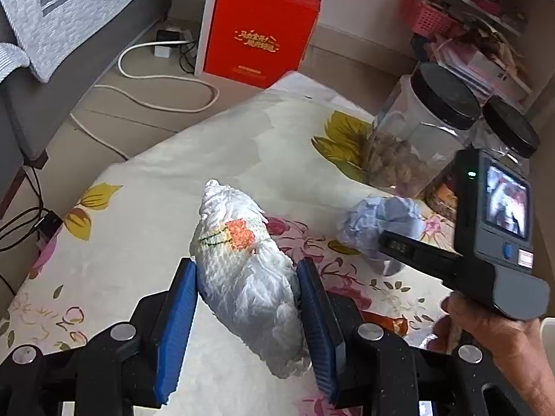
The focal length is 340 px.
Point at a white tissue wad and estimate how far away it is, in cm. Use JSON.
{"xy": [249, 284], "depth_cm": 10.3}
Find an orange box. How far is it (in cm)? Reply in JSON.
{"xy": [267, 7], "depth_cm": 75.8}
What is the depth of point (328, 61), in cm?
115.1
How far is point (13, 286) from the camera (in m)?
0.46
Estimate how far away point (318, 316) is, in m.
0.08
